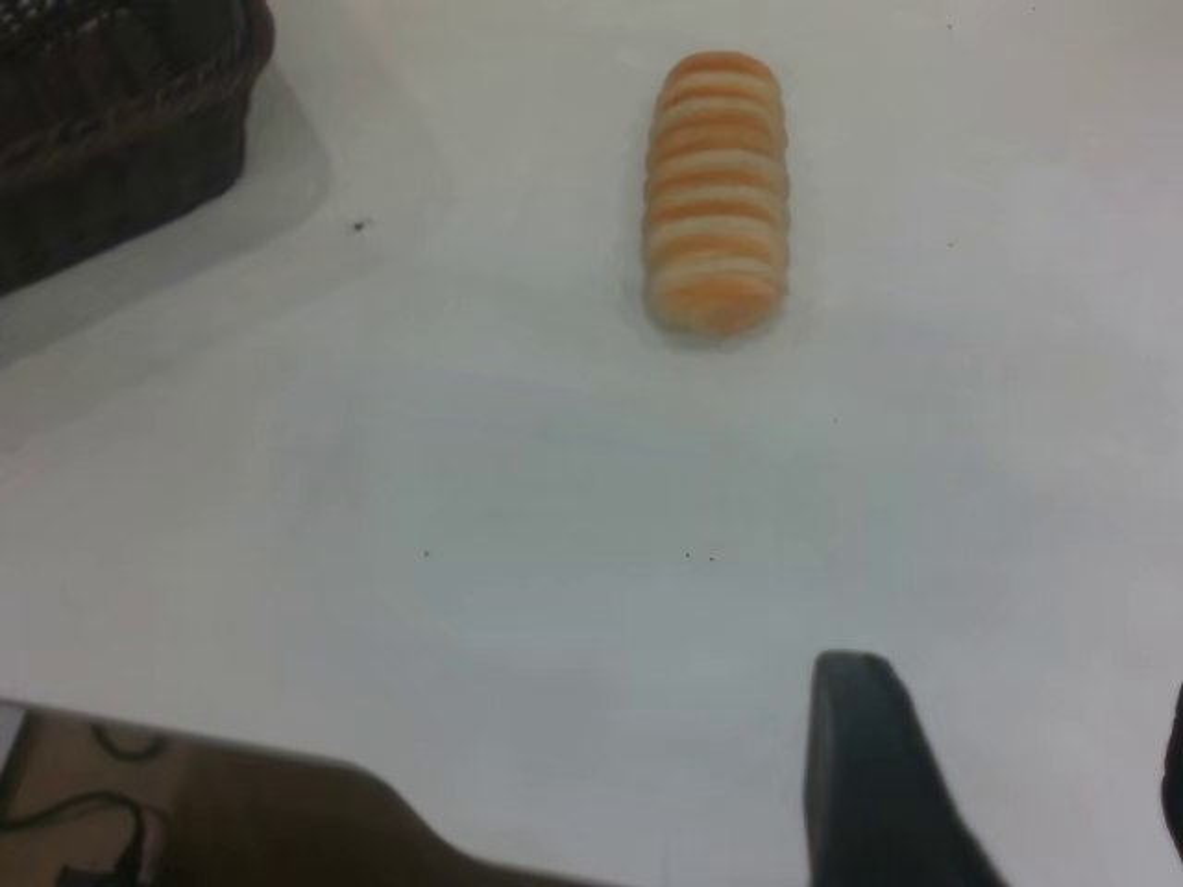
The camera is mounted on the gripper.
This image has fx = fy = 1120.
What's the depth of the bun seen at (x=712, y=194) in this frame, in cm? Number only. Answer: 47.8
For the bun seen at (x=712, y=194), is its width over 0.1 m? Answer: no
